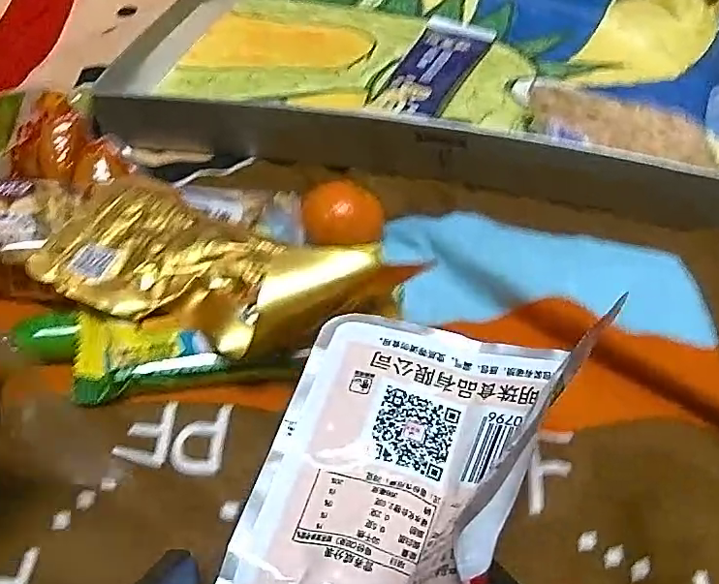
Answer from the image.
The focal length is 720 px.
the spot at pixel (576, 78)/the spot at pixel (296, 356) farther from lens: the spot at pixel (576, 78)
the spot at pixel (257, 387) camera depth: 21.0 centimetres
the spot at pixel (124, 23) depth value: 44.1 centimetres
